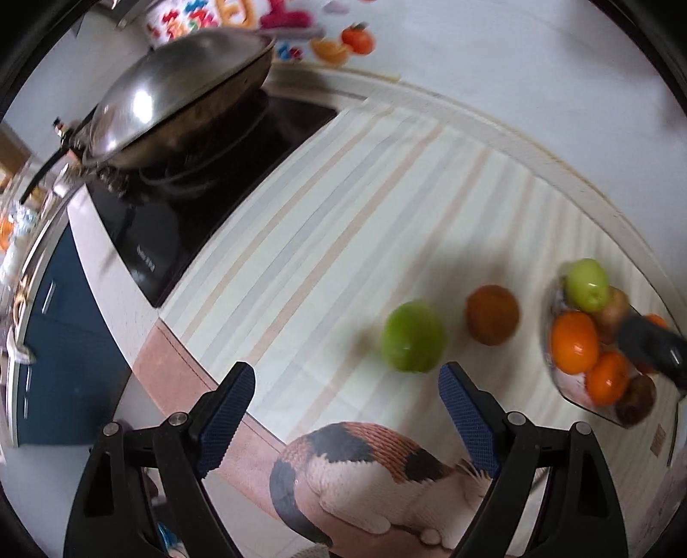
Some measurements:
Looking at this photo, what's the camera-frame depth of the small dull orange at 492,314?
0.196 m
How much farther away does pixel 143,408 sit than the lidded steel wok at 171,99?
0.787 m
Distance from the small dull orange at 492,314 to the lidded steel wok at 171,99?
0.385 m
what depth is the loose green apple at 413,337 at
0.195 m
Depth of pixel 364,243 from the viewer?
0.279 m
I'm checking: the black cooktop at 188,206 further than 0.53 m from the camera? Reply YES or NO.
NO
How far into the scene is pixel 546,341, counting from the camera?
0.226 m
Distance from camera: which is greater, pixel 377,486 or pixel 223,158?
pixel 223,158
